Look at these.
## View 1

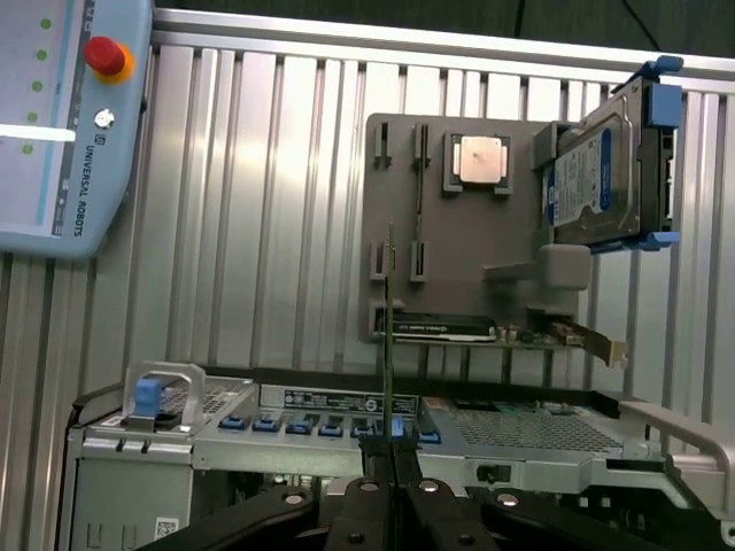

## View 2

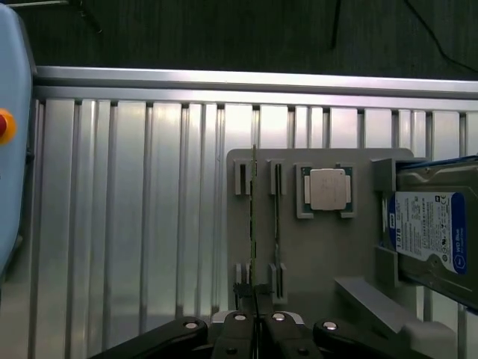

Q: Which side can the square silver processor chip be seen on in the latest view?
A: right
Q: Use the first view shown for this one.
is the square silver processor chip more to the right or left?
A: right
